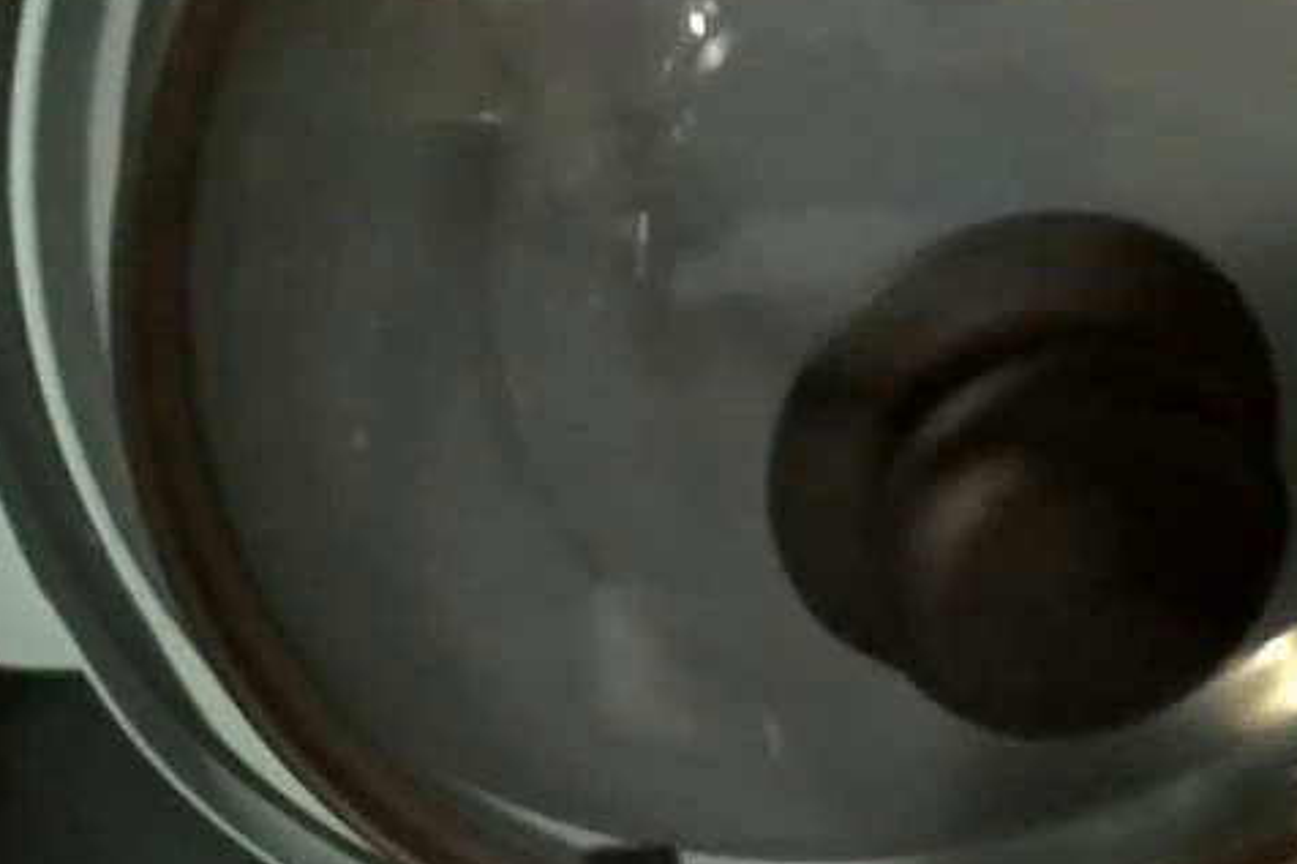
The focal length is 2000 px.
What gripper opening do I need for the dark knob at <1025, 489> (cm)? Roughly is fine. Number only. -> 5
